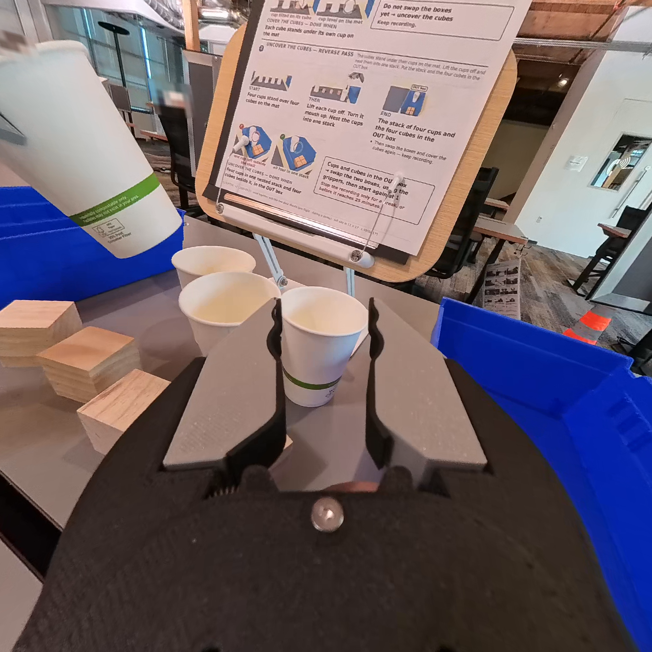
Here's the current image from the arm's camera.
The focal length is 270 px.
Which one is more distant from the lens: point (278, 104) or point (647, 126)?
Answer:
point (647, 126)
Tell me how far into the scene point (21, 550) sits, measured from the camera.
Answer:
approximately 177 mm
Identify whichever of point (422, 366) and point (553, 358) lies farther from the camera.
Answer:
point (553, 358)
Which is nearer to us in this shot, point (10, 483) or point (28, 238)?
Answer:
point (10, 483)
Based on this photo, what's the distance between point (10, 483) and point (553, 358)?
Answer:
approximately 531 mm
what is distance between point (422, 366) and point (21, 550)
Answer:
approximately 278 mm
